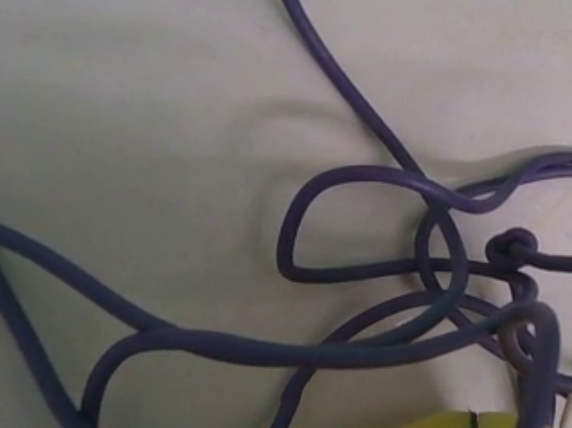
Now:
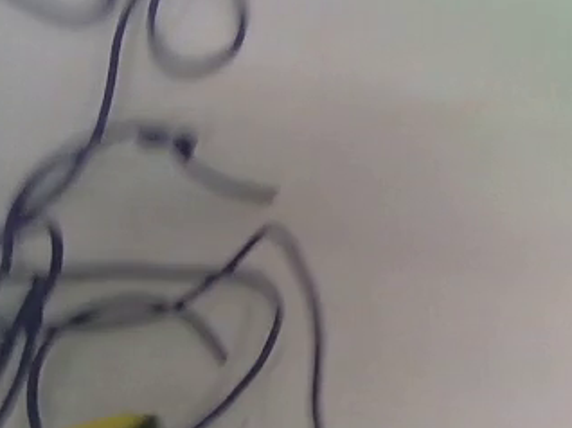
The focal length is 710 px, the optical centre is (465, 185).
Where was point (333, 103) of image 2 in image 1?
out of view
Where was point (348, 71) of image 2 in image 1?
out of view
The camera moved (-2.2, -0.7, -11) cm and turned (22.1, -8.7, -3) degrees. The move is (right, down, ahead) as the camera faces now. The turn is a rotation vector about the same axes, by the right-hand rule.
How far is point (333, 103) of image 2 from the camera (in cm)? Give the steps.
In image 1: out of view, so can't triangulate
Estimated depth ≈ 19.0 cm
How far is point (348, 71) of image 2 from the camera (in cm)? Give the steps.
In image 1: out of view, so can't triangulate
Estimated depth ≈ 19.5 cm
